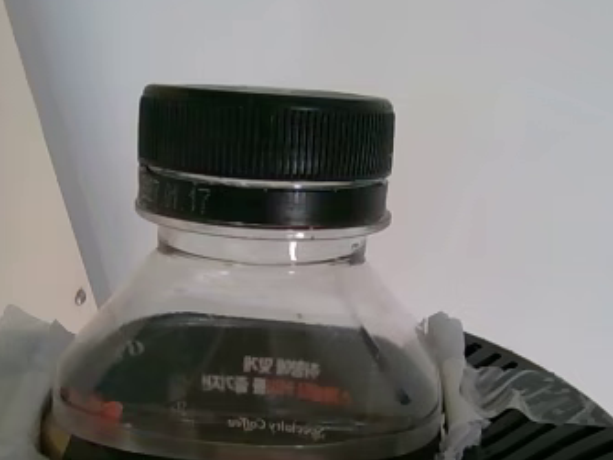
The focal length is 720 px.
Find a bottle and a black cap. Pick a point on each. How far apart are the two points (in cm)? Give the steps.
Bottle: at (244, 420), depth ≈ 9.0 cm
Black cap: at (257, 158), depth ≈ 9.2 cm
Gap in the image plane ≈ 3.3 cm
Depth gap = 9.2 - 9.0 = 0.2 cm
Distance = √(gap in the image plane² + depth gap²) = √(3.3² + 0.2²) = 3.3 cm
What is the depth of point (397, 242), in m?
0.523
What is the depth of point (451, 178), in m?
0.469
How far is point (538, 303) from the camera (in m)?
0.529
